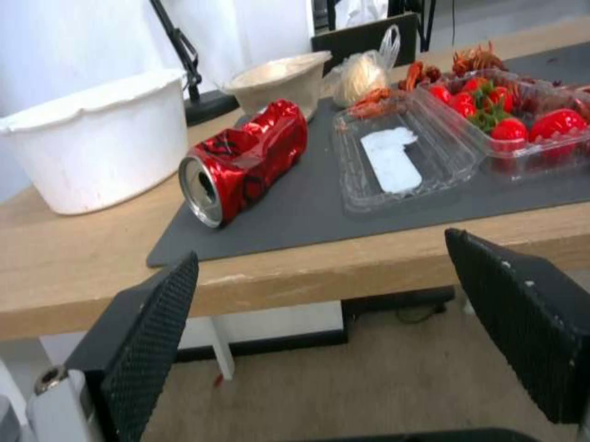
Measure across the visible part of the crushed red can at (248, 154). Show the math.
Physical size ≈ 13.7 cm
Opposite edges: (187, 201), (302, 115)
Size in the image = √((302 - 187)² + (201 - 115)²) = 144 px
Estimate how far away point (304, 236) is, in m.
0.245
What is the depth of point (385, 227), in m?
0.231
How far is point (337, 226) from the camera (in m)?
0.246
